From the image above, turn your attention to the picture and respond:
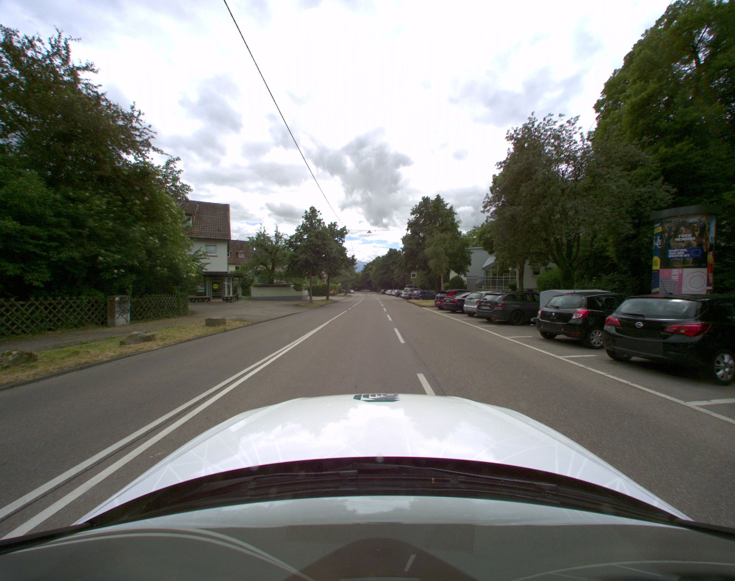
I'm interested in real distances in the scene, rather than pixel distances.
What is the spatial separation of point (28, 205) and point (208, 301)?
2043cm

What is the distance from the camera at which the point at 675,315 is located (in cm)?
469

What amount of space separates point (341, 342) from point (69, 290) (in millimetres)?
10070

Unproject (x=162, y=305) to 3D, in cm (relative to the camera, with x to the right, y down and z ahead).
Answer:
(-994, 69, 1359)

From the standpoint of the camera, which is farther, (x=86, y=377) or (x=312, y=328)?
(x=312, y=328)

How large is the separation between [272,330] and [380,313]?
324 inches

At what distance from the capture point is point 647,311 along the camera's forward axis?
5.48m

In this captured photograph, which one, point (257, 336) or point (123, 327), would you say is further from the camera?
point (123, 327)

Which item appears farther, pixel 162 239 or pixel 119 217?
pixel 162 239

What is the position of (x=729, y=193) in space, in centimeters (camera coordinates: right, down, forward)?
(1526, -406, 1132)

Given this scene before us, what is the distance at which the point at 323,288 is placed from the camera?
6450 centimetres

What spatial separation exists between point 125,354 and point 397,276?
72.2 m

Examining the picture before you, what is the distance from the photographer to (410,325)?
11.6m

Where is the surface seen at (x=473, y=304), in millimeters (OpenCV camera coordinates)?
(5730, 750, 14809)

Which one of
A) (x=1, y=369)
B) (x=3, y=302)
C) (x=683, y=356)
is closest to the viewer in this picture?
(x=683, y=356)

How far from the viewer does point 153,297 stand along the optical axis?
42.8 ft

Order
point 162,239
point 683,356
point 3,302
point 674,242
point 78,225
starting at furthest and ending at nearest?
1. point 162,239
2. point 78,225
3. point 674,242
4. point 3,302
5. point 683,356

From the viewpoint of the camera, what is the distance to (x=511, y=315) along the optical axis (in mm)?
11581

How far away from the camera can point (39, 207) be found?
8.02 meters

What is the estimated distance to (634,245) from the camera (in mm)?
14276

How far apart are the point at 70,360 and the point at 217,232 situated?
79.3ft

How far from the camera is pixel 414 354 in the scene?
650 centimetres

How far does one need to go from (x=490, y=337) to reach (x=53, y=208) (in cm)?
1452
